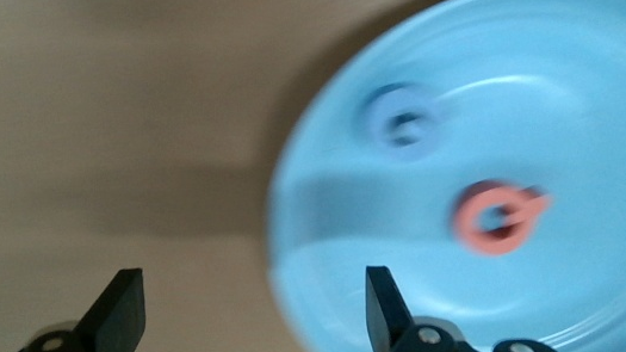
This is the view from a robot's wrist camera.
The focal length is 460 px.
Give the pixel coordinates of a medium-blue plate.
x=603, y=65
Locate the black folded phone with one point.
Not in frame
